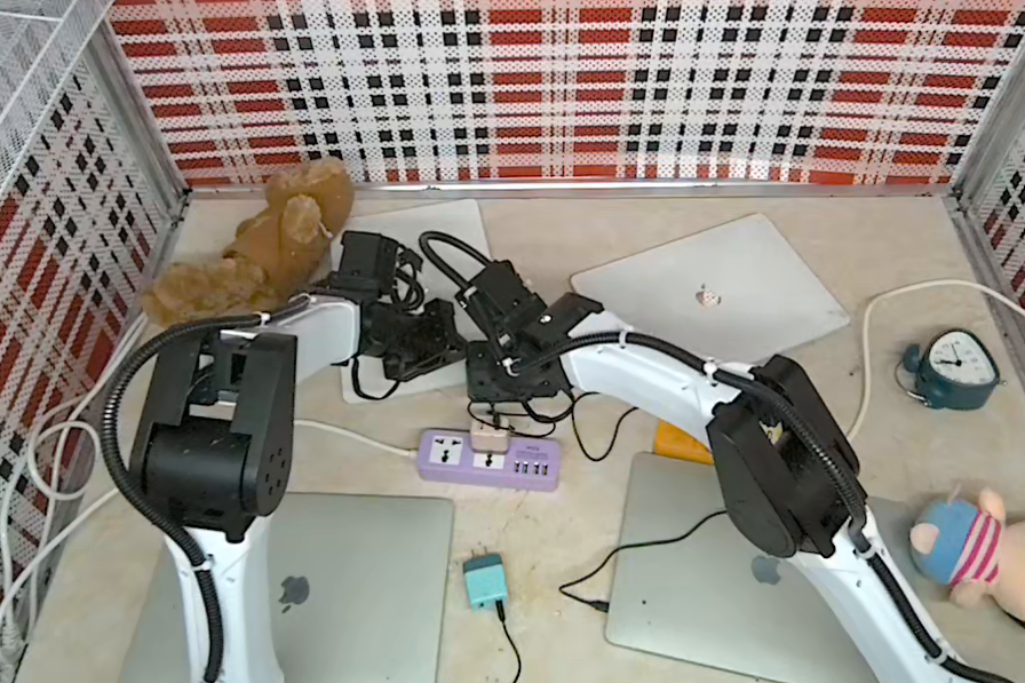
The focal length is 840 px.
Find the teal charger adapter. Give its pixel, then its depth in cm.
(486, 584), 85.3 cm
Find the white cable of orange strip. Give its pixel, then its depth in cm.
(942, 282), 112.1 cm
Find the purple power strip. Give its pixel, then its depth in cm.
(445, 454), 93.6 cm
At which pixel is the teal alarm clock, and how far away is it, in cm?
(954, 367), 98.6 cm
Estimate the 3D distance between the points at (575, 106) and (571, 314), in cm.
51.0
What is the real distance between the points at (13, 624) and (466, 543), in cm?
47.5
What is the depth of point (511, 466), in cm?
92.9
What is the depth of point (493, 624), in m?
0.840
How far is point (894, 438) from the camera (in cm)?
98.7
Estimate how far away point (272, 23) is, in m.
1.060
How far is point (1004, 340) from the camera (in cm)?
108.8
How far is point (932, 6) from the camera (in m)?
1.050
